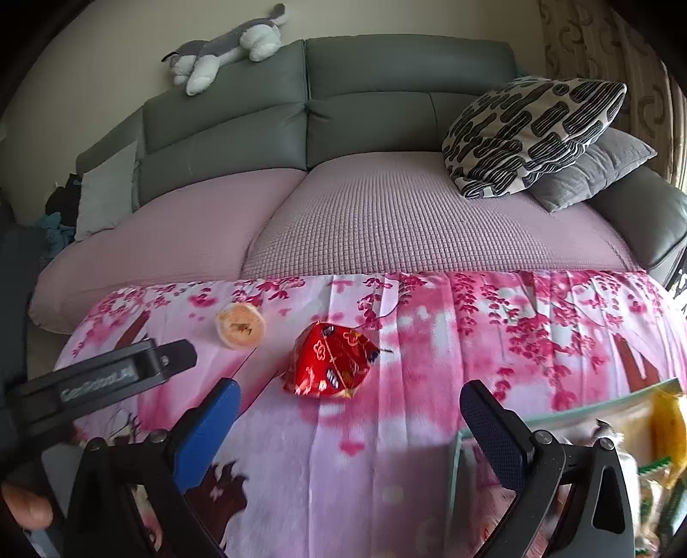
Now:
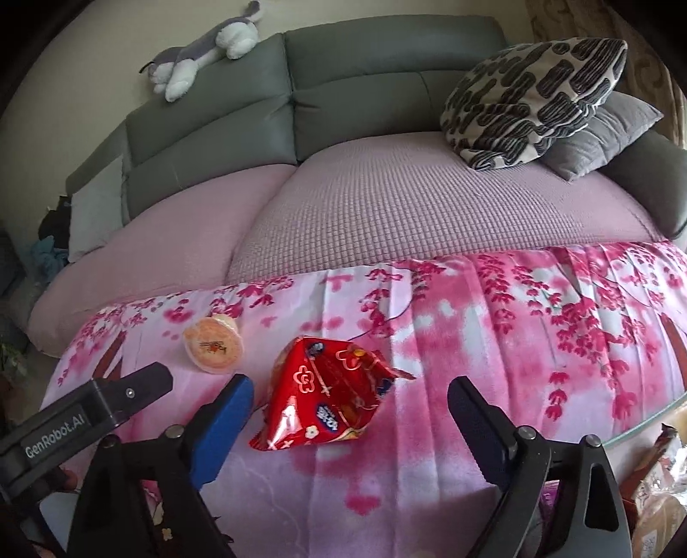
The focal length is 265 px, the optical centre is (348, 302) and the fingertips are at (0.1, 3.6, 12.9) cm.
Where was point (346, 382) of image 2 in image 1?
[347, 354]
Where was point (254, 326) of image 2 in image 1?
[272, 315]
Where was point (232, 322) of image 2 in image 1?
[255, 309]
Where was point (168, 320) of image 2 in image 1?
[193, 304]
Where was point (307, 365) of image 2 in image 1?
[322, 340]
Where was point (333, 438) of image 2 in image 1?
[335, 392]
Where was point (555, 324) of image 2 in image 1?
[509, 332]
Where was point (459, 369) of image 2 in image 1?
[427, 357]
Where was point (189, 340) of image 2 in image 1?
[221, 320]
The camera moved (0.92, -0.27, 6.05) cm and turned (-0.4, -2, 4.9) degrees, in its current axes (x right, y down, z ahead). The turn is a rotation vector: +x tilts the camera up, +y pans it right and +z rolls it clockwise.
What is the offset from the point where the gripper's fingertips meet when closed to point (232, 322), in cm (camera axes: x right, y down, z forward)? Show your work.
Match in image 1: (255, 309)
Lens distortion: too large to triangulate
Estimated depth ≈ 19.1 cm
Right of the camera ≈ -9.0 cm
Down from the camera ≈ 1.5 cm
From the fingertips = (right, down, depth) - fingertips = (-9.0, 1.5, 19.1) - (0.1, 3.6, 12.9) = (-9.1, -2.1, 6.2) cm
Between the fingers? no
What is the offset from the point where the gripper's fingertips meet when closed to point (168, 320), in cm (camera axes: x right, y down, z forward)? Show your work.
Match in image 1: (193, 304)
Lens distortion: too large to triangulate
Estimated depth ≈ 23.3 cm
Right of the camera ≈ -19.1 cm
Down from the camera ≈ 1.9 cm
From the fingertips = (right, down, depth) - fingertips = (-19.1, 1.9, 23.3) - (0.1, 3.6, 12.9) = (-19.2, -1.7, 10.4) cm
Between the fingers? no
